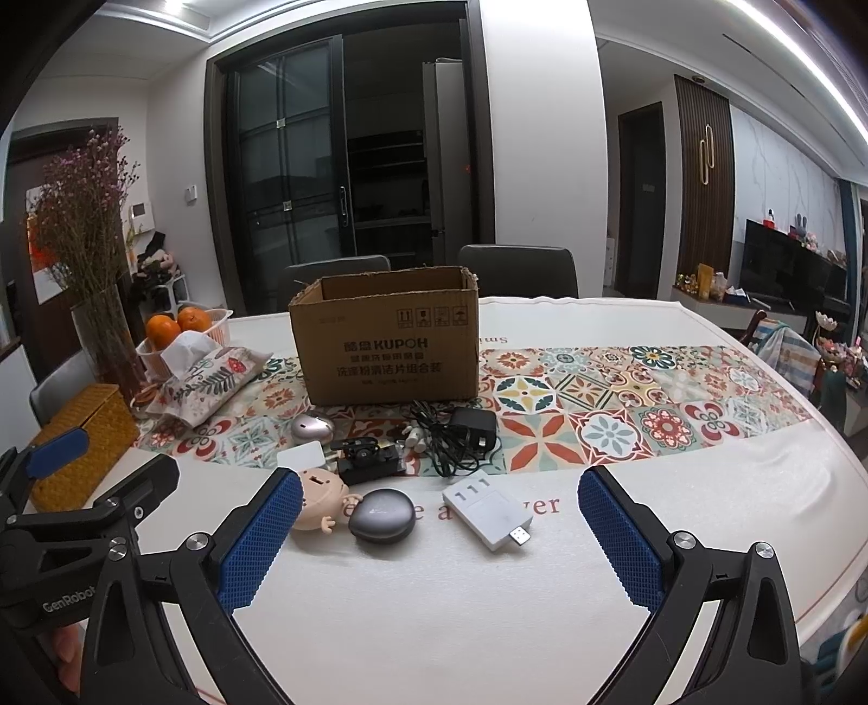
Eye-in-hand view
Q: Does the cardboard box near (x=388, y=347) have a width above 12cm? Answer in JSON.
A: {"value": true}
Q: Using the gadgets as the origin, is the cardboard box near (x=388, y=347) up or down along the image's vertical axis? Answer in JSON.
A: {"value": "up"}
